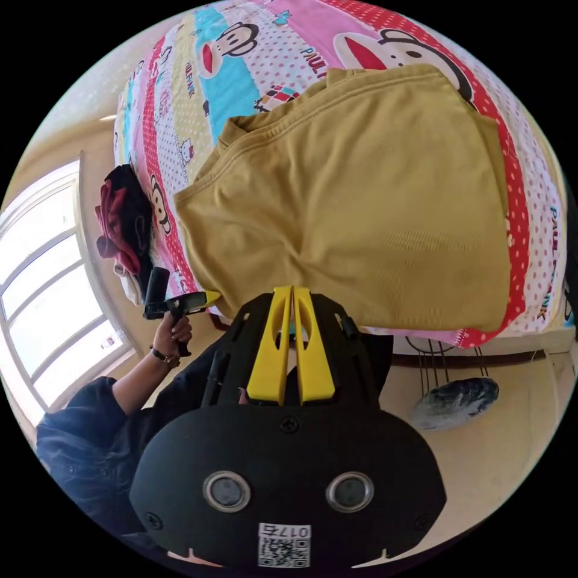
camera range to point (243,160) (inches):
6
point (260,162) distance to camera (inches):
6
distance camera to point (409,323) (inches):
6
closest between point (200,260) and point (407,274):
point (407,274)
